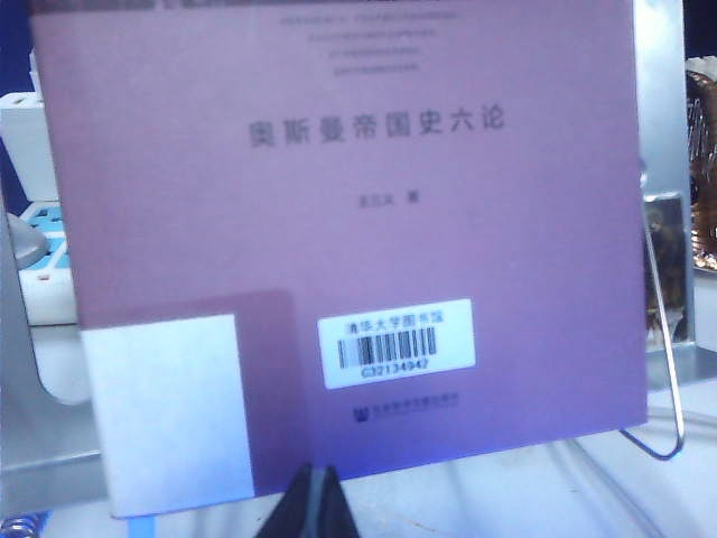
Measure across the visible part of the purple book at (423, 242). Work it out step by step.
Real size ≈ 14.0 cm
Opposite edges: (72, 259), (642, 233)
Apparent size = √((642 − 72)² + (259 − 233)²) = 571 px
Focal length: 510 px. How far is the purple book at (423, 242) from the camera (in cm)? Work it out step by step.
Depth = focal length × real size ÷ apparent size = 510 × 14.0 ÷ 571 = 12.5 cm
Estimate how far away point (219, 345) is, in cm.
12.1
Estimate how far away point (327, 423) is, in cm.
12.5
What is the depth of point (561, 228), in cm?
13.1
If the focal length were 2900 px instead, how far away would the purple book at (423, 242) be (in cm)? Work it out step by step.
Depth = focal length × real size ÷ apparent size = 2900 × 14.0 ÷ 571 = 71.1 cm
